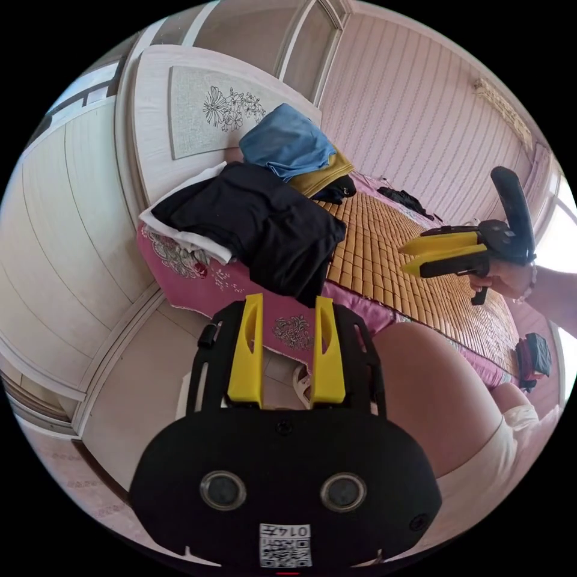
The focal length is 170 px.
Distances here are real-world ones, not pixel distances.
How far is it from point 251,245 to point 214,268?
0.115m

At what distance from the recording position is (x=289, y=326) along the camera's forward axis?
1.522ft

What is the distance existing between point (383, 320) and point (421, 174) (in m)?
2.670

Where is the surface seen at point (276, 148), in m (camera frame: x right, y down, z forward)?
(-0.056, -0.571, 0.517)

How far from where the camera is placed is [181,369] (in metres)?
0.703

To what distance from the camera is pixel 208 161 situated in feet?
1.874

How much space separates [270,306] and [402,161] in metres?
2.713

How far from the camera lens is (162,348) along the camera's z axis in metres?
0.734

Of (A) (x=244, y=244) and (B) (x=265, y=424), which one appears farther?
(A) (x=244, y=244)

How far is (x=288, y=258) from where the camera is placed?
0.360 meters

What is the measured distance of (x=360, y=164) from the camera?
1874 millimetres

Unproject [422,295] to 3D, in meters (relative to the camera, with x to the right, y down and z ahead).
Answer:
(0.414, 0.003, 0.436)

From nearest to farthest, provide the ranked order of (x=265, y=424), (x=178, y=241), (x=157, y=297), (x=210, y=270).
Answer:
(x=265, y=424) < (x=178, y=241) < (x=210, y=270) < (x=157, y=297)

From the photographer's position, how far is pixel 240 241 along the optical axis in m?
0.351

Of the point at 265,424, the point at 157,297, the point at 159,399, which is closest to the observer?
the point at 265,424

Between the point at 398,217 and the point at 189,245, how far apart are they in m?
1.137

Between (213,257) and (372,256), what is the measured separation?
0.456m

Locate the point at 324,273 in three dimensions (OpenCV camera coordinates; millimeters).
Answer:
(75, -47, 368)

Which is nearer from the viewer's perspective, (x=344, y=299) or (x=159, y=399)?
(x=344, y=299)

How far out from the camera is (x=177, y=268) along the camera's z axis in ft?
1.538

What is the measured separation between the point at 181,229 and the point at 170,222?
4.6 cm

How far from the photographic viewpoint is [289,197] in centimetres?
48.1

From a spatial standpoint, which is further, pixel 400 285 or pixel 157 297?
pixel 157 297
